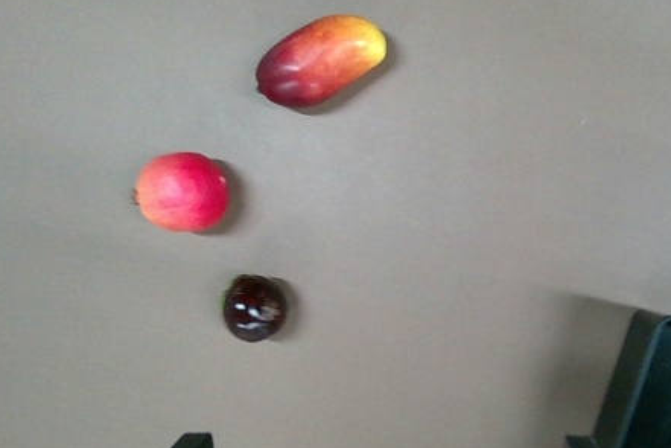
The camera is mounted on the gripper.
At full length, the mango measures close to 11.6 cm.
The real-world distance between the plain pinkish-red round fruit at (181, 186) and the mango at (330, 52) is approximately 17.6 cm.
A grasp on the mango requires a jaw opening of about 6.2 cm.
